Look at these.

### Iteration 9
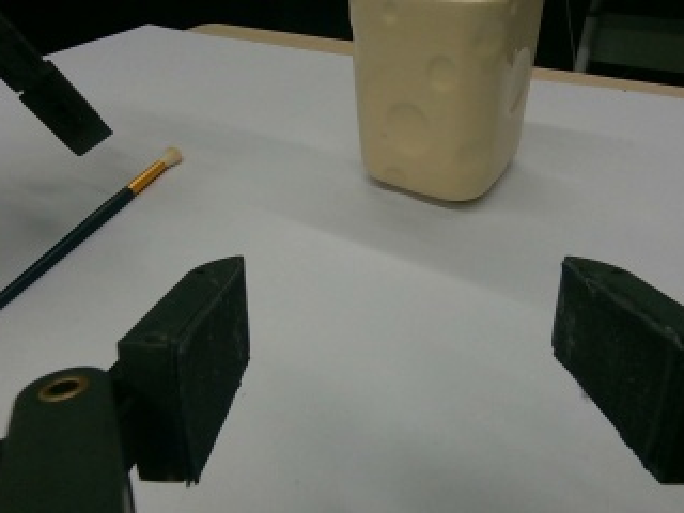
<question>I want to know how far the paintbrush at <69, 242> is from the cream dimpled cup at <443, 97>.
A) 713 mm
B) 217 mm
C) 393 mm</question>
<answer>B</answer>

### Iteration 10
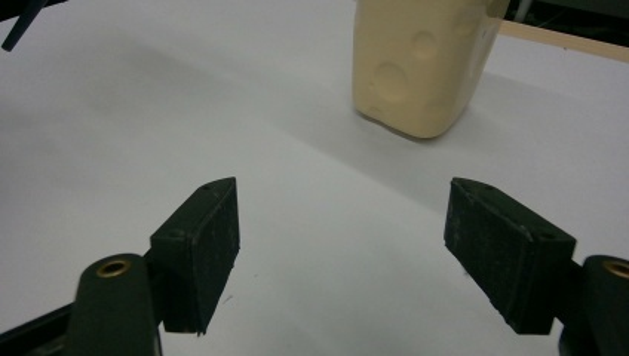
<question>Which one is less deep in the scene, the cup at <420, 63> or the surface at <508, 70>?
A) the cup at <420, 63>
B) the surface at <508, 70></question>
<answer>A</answer>

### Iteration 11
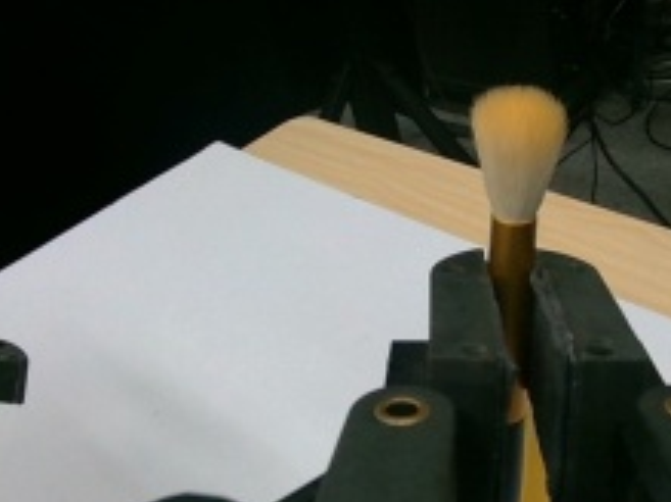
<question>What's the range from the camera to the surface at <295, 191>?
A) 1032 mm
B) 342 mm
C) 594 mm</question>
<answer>C</answer>
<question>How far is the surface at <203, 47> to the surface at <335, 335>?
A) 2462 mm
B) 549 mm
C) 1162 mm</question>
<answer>C</answer>
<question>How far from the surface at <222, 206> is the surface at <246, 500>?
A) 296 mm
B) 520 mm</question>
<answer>A</answer>

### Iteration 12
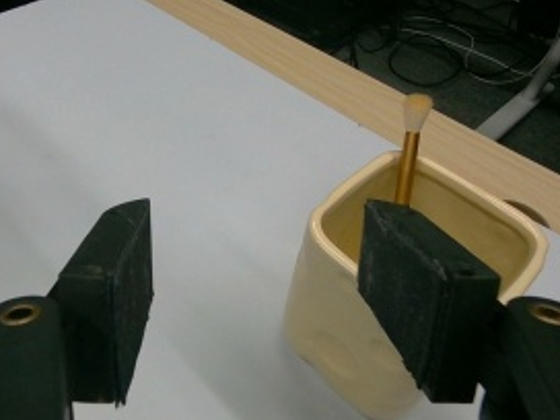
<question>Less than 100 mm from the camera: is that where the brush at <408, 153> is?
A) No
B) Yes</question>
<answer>A</answer>
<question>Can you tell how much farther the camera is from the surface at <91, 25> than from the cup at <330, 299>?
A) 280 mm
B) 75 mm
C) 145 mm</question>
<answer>A</answer>
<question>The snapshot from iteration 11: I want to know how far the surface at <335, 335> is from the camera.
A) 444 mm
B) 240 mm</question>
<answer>A</answer>
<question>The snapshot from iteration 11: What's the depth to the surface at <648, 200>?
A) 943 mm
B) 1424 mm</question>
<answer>B</answer>
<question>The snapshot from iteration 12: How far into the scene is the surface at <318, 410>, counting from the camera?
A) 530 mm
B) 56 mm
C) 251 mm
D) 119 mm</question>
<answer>C</answer>
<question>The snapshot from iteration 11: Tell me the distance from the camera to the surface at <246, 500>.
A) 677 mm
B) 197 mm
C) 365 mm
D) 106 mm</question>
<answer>C</answer>
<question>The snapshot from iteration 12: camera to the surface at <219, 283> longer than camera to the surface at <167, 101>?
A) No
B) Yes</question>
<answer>A</answer>
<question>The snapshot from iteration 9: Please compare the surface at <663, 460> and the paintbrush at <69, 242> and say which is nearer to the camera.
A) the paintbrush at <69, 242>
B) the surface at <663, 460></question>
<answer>B</answer>
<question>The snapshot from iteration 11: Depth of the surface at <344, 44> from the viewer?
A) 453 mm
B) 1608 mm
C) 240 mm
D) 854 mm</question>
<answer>B</answer>
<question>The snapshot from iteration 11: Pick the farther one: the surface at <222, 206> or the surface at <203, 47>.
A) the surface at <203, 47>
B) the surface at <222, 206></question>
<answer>A</answer>
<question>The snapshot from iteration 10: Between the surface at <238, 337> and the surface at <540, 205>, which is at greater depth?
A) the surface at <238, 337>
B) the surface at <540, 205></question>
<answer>B</answer>
